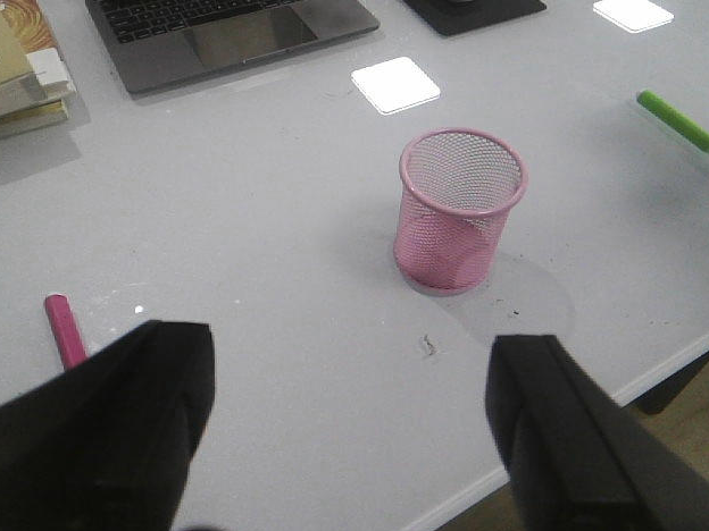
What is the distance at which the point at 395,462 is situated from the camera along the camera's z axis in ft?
1.20

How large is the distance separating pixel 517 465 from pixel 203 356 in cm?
5.8

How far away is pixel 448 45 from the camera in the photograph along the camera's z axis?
65.0cm

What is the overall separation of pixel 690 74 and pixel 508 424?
0.68 meters

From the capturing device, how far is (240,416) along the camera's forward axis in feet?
1.25

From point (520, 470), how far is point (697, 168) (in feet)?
1.80

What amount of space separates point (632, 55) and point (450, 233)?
0.43 meters

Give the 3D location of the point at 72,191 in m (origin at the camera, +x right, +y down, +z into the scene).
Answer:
(-0.252, -0.067, 0.500)

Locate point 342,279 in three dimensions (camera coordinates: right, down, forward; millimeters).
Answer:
(-10, 11, 448)

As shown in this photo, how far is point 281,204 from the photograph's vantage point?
1.623 feet

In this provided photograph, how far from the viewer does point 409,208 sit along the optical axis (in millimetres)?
391

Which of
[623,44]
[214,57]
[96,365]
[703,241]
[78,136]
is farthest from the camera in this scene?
[623,44]

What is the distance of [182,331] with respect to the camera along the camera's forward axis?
0.349 feet

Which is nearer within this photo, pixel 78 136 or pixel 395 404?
pixel 395 404

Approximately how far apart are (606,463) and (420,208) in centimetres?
30.7

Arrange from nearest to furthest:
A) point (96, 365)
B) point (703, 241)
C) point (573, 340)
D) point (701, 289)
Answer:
point (96, 365) → point (573, 340) → point (701, 289) → point (703, 241)

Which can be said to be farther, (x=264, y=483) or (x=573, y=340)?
(x=573, y=340)

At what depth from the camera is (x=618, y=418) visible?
0.276 ft

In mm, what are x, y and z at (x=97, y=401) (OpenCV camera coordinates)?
(-37, 20, 83)

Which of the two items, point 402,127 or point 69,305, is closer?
point 69,305

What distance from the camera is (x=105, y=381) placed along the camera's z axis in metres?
0.09

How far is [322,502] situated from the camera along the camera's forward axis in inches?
13.83

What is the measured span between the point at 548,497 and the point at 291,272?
38.1 centimetres
